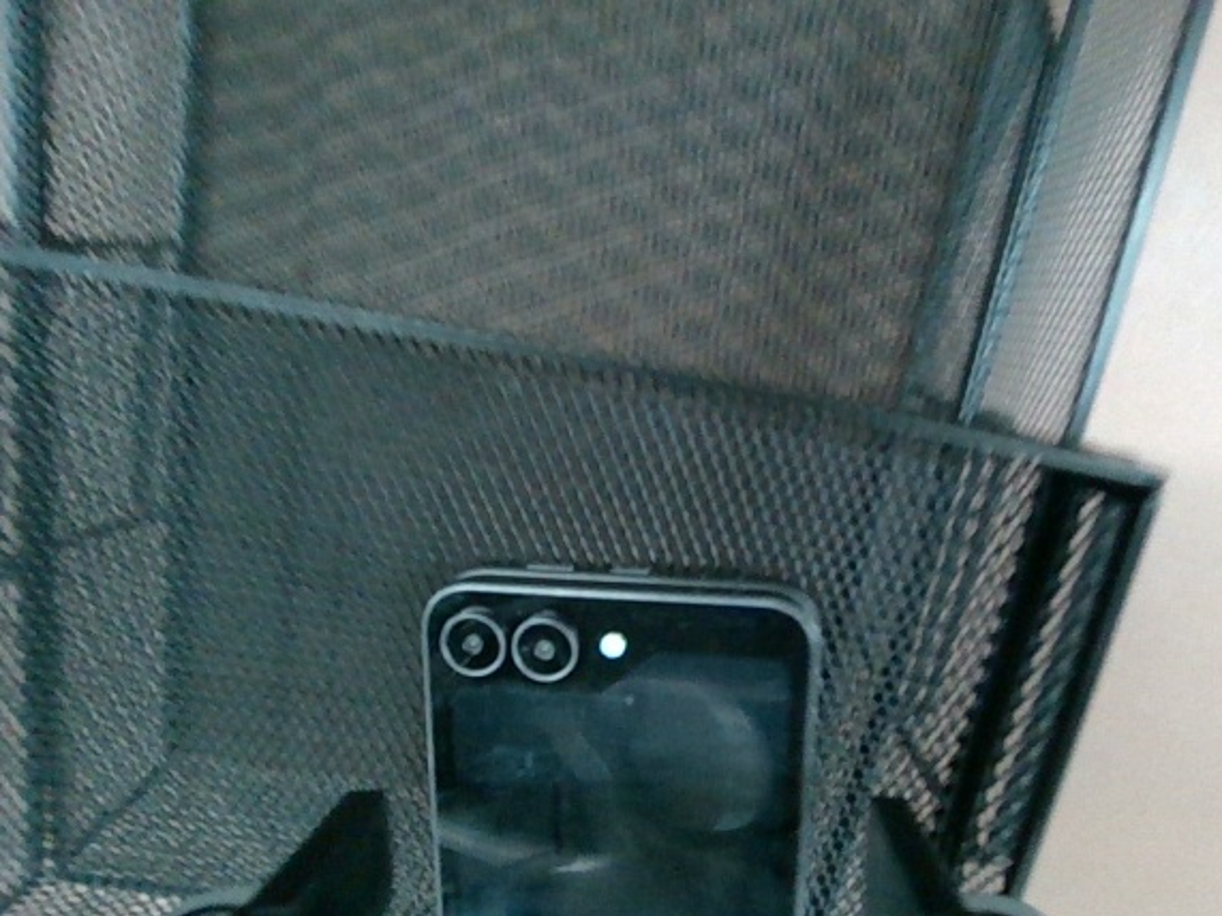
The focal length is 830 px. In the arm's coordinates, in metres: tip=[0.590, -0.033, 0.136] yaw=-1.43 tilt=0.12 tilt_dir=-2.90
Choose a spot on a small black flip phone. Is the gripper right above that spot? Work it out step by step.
Small black flip phone: pixel (621, 780)
Spot straight below the gripper: (635, 818)
Gap right in the image ≈ -0.002 m
Gap up in the image ≈ 0.009 m
Image right, in the arm's axes = (cos(yaw), sin(yaw)) = (cos(-1.43), sin(-1.43)) = (0.140, -0.990)
Image up, in the arm's axes = (-sin(yaw), cos(yaw)) = (0.990, 0.140)
Move = gap right × image right + gap up × image up = -0.002 × (0.140, -0.990) + 0.009 × (0.990, 0.140) = (0.009, 0.003) m
Target = tip + move = (0.590, -0.033) + (0.009, 0.003) = (0.599, -0.030) m
Distance to move = √(0.009² + 0.003²) = 0.009 m
Lined up (within 0.02 m)? 0.009 < 0.02, so yes
